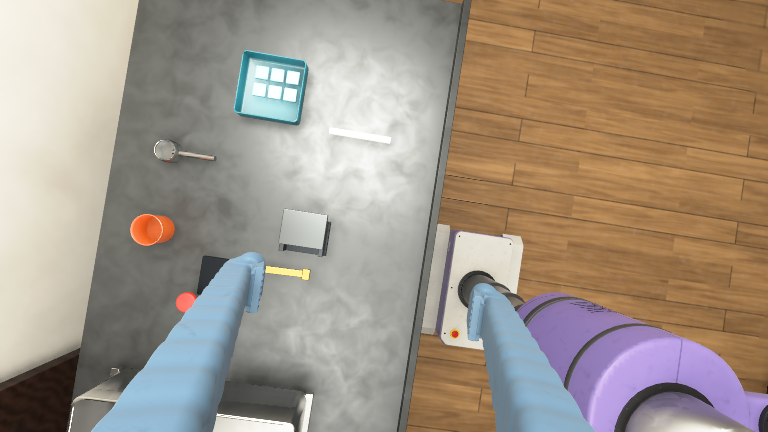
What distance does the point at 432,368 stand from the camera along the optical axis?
5.707ft

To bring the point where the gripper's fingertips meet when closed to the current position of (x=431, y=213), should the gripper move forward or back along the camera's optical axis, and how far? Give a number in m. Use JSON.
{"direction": "forward", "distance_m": 0.503}

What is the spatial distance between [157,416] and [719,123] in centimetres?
274.6

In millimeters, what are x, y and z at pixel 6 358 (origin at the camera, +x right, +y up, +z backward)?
(-1261, -476, -1027)

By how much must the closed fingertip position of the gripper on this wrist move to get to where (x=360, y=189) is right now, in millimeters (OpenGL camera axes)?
(-47, 143, -520)

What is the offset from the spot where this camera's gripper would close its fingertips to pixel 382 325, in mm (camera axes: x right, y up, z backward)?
(12, -216, -519)

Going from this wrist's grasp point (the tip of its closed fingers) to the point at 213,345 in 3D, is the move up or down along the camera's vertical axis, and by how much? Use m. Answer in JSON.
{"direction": "up", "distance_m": 0.026}

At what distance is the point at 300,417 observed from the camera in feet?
2.372

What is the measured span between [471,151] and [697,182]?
1356mm

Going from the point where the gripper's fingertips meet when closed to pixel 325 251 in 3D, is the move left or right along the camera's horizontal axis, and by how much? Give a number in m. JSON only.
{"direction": "left", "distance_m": 0.137}

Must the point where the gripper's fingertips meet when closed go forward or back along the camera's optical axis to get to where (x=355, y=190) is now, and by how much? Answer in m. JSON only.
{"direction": "forward", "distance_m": 0.519}

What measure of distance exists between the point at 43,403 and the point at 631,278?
9.122 ft

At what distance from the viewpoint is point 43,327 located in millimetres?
1133

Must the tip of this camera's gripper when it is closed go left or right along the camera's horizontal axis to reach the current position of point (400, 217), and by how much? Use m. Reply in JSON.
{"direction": "right", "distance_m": 0.059}

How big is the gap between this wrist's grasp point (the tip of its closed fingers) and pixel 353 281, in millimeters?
531

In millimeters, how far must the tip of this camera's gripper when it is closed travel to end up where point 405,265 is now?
531

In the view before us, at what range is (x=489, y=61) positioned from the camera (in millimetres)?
1767

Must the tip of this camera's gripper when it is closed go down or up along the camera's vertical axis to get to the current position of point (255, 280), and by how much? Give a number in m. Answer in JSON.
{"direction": "up", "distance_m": 0.021}

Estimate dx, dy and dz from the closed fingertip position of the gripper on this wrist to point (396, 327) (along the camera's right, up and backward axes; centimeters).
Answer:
(4.9, -22.2, -52.0)

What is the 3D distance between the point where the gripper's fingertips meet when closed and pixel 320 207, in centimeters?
54.6
